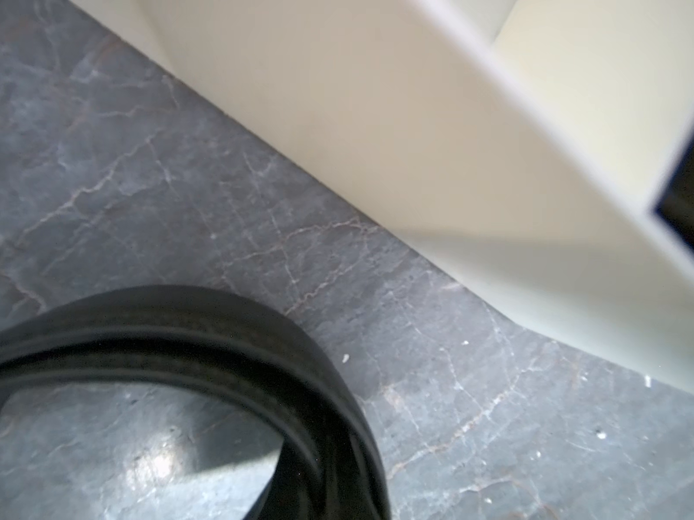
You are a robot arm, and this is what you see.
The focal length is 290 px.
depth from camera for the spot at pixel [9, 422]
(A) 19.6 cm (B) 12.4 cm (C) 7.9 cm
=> C
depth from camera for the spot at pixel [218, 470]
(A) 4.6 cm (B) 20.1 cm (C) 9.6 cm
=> C
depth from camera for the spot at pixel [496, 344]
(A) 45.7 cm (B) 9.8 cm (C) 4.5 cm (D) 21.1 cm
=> B
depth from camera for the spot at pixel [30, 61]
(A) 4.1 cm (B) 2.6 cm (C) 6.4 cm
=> C
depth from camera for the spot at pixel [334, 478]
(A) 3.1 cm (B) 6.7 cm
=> B
